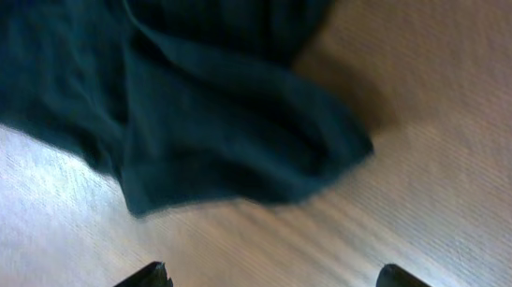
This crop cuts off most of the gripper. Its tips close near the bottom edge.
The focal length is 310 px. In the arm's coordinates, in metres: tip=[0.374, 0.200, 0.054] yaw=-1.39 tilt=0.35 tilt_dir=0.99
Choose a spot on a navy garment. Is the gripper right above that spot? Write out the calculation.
Navy garment: pixel (151, 83)
Where the gripper would land: (305, 213)
Offset right in the picture: about -0.063 m
Offset up in the picture: about 0.062 m
Picture right, in the arm's axes = (cos(yaw), sin(yaw)) = (cos(-1.39), sin(-1.39)) = (0.180, -0.984)
Picture up, in the arm's axes = (-sin(yaw), cos(yaw)) = (0.984, 0.180)
Move = offset right * picture right + offset up * picture up = -0.063 * (0.180, -0.984) + 0.062 * (0.984, 0.180) = (0.050, 0.073) m
Target = tip + move = (0.374, 0.200) + (0.050, 0.073) = (0.424, 0.273) m
Length of the move = sqrt(0.050^2 + 0.073^2) = 0.088 m
Lined up (within 0.02 m)? 0.088 >= 0.02, so no
